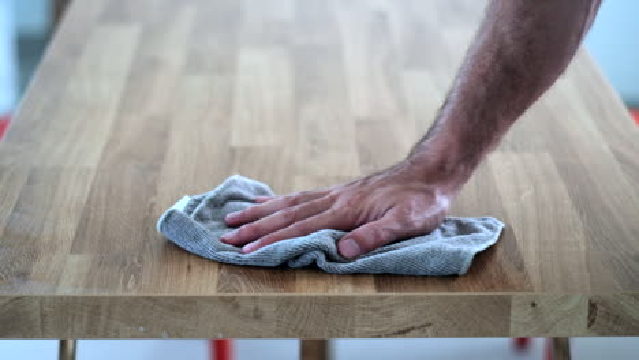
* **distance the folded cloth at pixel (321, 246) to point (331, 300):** 0.2 feet
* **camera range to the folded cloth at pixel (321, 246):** 4.2 feet
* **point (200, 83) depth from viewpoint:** 5.4 feet
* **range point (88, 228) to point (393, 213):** 0.8 feet
